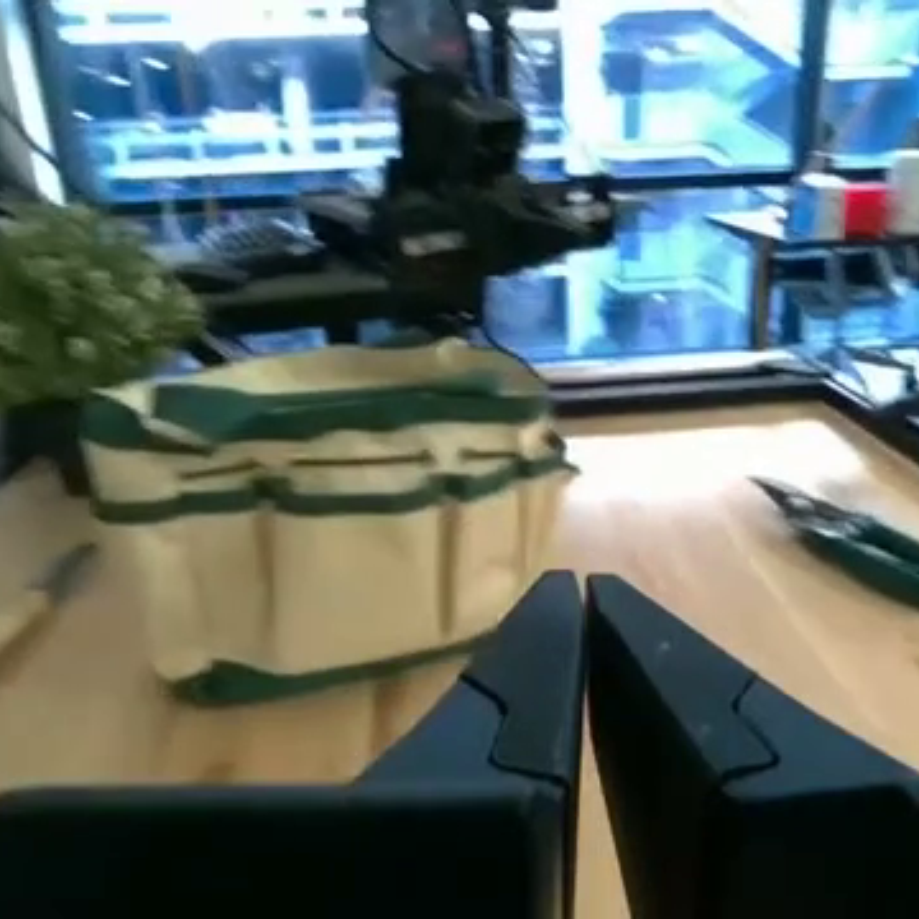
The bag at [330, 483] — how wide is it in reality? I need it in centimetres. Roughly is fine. 21 cm.
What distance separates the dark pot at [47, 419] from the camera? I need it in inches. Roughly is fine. 24 in.
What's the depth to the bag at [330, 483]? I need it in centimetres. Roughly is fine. 35 cm.
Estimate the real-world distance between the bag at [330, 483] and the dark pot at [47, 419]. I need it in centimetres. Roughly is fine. 37 cm.
